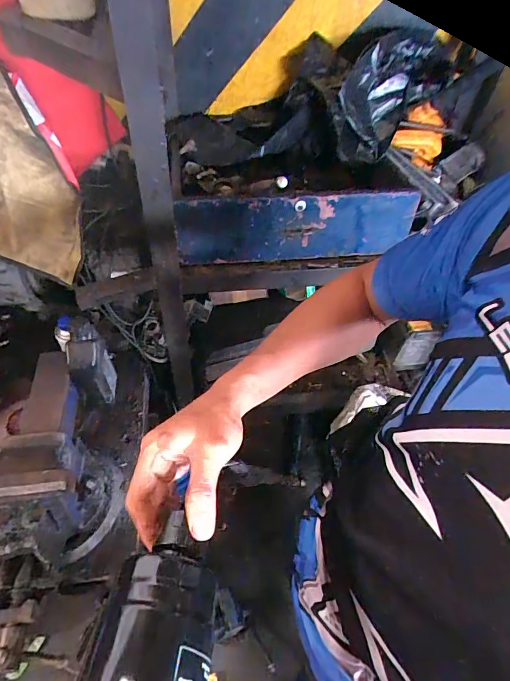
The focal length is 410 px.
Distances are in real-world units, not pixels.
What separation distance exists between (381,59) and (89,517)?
1.226 m

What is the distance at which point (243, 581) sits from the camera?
127.8cm

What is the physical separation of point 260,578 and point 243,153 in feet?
4.199

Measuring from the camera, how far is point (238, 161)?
3.706ft

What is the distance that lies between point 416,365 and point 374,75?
0.897 meters

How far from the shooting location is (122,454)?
92.6 centimetres

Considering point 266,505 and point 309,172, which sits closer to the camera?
point 309,172

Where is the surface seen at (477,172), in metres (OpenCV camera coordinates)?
(0.587, -0.441, 1.080)

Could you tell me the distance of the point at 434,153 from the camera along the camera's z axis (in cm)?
112.4

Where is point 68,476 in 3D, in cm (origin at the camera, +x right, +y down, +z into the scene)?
(-28.9, 21.0, 63.4)

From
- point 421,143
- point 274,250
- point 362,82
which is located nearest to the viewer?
point 274,250

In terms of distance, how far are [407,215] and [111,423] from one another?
0.819 meters

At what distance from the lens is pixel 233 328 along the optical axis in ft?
4.473

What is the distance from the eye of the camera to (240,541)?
1.406 m

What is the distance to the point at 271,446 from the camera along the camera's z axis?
152.5 cm

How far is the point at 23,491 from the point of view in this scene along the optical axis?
61.5 centimetres

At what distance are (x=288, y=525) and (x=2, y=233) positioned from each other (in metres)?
1.262

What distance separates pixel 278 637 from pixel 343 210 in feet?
3.927

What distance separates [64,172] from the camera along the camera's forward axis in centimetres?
79.2

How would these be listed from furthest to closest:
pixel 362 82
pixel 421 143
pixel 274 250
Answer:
pixel 421 143 → pixel 362 82 → pixel 274 250

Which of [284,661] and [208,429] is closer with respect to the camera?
[208,429]

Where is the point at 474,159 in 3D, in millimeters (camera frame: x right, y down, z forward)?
(595, -489, 1111)
